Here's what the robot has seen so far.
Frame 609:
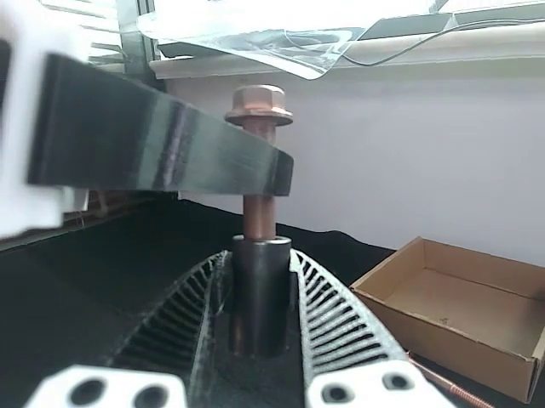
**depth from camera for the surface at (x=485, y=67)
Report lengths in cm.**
40.3 centimetres

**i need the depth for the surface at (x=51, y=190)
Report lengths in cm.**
6.9 centimetres

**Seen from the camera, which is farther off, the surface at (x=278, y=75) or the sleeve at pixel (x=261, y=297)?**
The surface at (x=278, y=75)

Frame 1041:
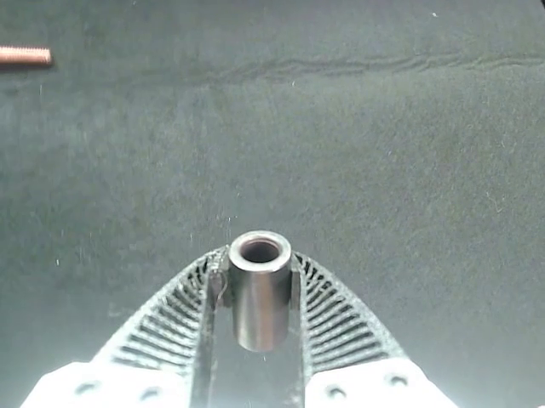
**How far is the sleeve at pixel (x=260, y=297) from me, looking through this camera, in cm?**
12.3 centimetres

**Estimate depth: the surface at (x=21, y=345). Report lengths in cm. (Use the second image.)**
20.7 centimetres

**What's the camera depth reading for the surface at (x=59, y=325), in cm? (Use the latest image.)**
21.4 centimetres

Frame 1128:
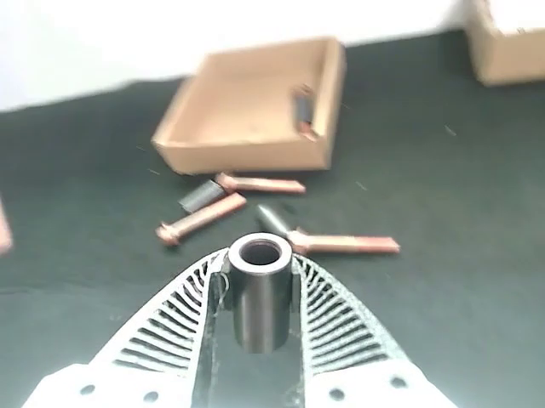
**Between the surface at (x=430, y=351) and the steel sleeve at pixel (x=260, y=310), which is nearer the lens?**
The steel sleeve at pixel (x=260, y=310)

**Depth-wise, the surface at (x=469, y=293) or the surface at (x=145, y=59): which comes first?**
The surface at (x=469, y=293)

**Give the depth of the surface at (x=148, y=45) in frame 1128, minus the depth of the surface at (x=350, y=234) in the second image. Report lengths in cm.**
18.9 centimetres

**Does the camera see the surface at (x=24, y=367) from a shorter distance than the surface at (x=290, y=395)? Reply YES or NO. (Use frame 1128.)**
NO

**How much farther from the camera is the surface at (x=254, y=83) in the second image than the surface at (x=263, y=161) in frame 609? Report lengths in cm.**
18.4 centimetres

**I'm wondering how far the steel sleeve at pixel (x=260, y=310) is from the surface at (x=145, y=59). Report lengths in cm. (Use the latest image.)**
45.7 centimetres

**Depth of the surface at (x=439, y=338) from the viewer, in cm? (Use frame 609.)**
30.7 centimetres

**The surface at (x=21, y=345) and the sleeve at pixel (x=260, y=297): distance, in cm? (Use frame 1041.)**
16.4 centimetres

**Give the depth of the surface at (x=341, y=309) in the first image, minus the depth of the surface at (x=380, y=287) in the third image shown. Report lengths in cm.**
-15.6 centimetres

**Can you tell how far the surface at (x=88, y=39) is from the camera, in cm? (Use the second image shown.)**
26.5 centimetres

